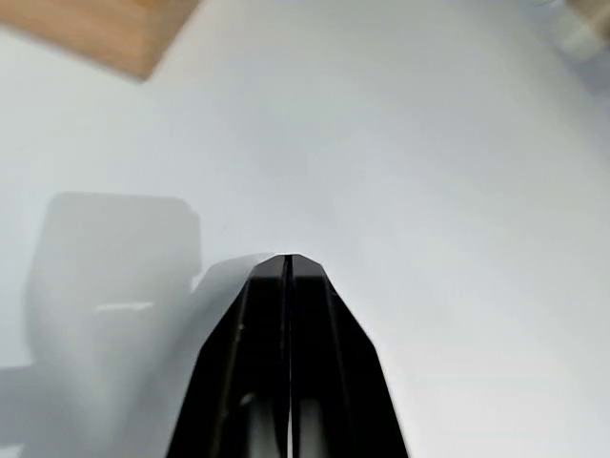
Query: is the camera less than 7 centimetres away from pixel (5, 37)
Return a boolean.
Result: false
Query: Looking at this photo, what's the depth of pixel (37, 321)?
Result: 8.2 centimetres
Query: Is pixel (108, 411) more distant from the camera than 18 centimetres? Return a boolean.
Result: false
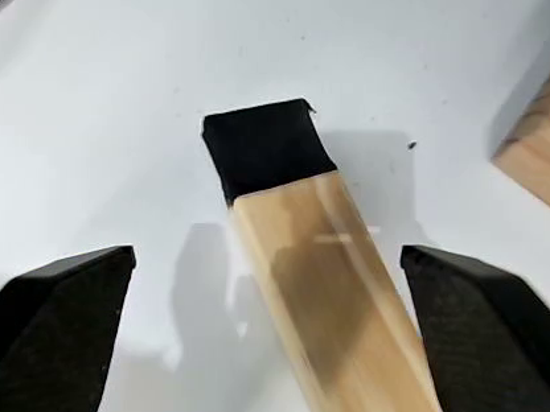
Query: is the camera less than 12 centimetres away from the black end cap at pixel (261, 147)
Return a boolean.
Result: false
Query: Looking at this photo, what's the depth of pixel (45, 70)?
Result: 15.1 centimetres
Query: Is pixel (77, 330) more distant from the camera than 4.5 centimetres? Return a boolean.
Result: true
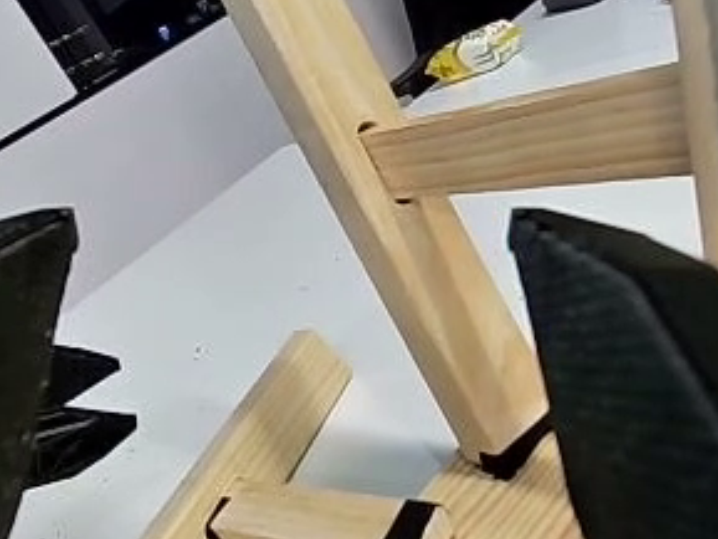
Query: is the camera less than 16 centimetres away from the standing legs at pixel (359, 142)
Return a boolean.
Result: false
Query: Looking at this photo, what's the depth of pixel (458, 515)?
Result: 25.9 centimetres
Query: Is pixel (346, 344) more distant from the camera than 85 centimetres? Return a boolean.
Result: false
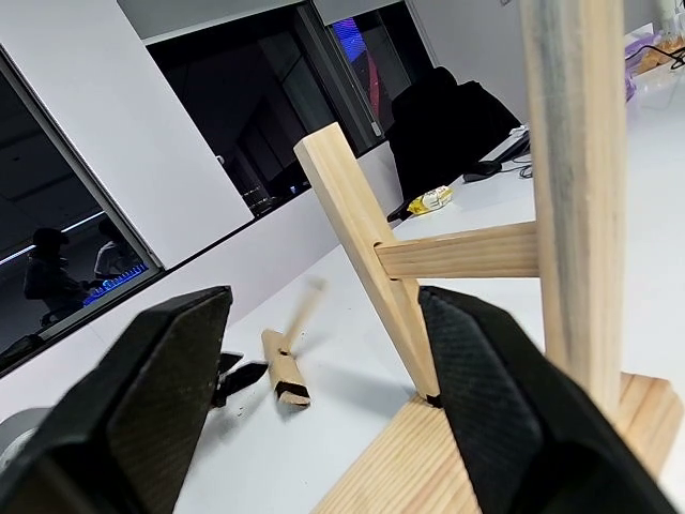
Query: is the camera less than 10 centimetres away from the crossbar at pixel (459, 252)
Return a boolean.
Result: false
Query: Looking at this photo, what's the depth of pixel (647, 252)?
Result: 29.7 centimetres
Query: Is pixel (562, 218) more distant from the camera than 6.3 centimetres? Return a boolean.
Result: true
